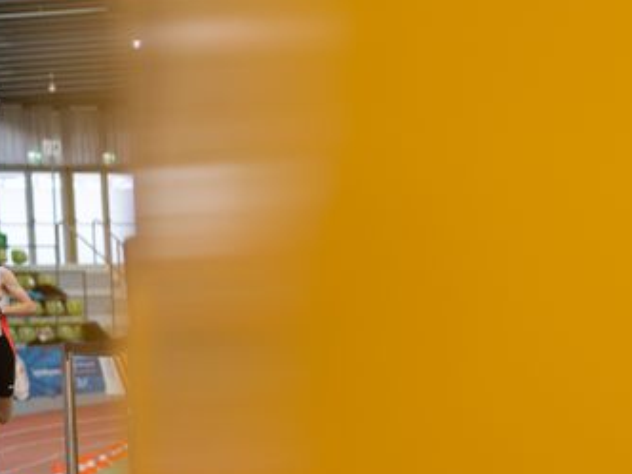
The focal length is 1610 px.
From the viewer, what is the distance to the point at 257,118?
1085mm

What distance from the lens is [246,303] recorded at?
1.18 meters

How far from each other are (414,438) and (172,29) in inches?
31.3

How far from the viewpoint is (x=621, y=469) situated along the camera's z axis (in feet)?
2.03

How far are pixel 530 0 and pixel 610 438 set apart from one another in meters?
0.19

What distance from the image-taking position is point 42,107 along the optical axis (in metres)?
40.8

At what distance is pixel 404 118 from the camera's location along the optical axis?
2.53 feet

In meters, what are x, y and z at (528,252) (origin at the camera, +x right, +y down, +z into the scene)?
(0.09, 0.01, 0.67)

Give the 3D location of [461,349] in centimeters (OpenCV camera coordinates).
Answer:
(6, 5, 72)

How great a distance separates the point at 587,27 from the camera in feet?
2.13

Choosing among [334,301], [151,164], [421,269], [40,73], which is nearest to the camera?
[421,269]

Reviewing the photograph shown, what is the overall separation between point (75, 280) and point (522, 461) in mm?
35996

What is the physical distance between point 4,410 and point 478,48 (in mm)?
10300

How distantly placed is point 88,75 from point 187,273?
1477 inches

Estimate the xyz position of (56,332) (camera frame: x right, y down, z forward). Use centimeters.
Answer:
(-507, 186, 3123)

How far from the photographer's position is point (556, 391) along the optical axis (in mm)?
650

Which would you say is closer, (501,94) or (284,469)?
(501,94)

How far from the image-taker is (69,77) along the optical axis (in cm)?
3825

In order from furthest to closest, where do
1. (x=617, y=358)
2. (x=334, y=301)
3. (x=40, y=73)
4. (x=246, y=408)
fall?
(x=40, y=73)
(x=246, y=408)
(x=334, y=301)
(x=617, y=358)

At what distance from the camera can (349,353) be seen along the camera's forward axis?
86cm

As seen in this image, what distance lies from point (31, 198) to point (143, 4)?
39421mm

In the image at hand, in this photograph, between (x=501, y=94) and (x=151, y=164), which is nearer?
(x=501, y=94)

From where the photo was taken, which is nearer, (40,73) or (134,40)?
(134,40)
